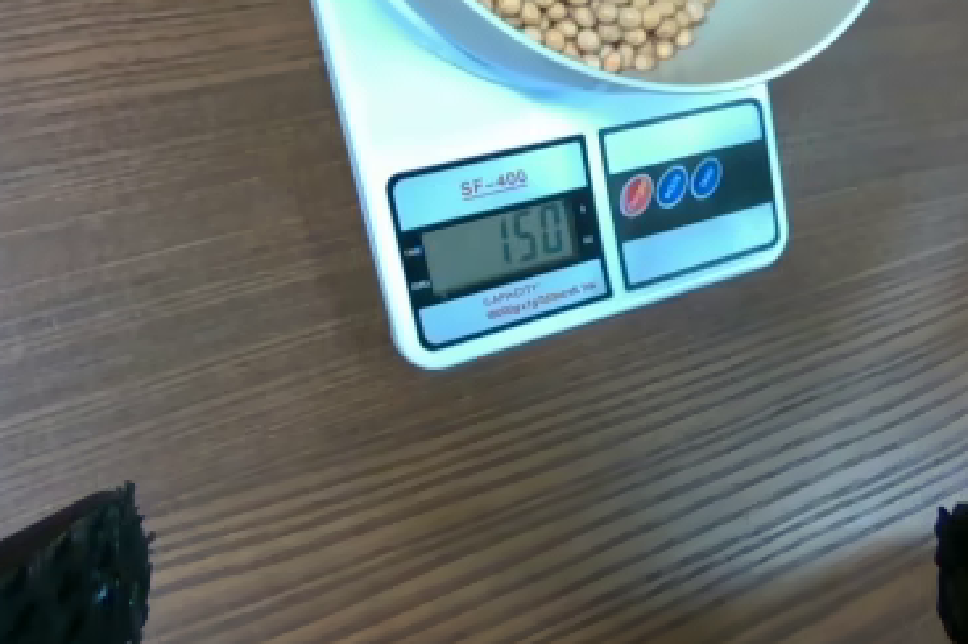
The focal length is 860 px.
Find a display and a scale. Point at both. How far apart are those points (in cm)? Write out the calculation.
Display: at (489, 249), depth ≈ 27.0 cm
Scale: at (571, 201), depth ≈ 28.0 cm
Gap in the image plane ≈ 3.0 cm
Depth gap = 28.0 - 27.0 = 1.0 cm
Distance = sqrt(gap in the image plane^2 + depth gap^2) = sqrt(3.0^2 + 1.0^2) = 3.2 cm
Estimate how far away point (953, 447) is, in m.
0.368
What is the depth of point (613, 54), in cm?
25.1
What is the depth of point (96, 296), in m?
0.241
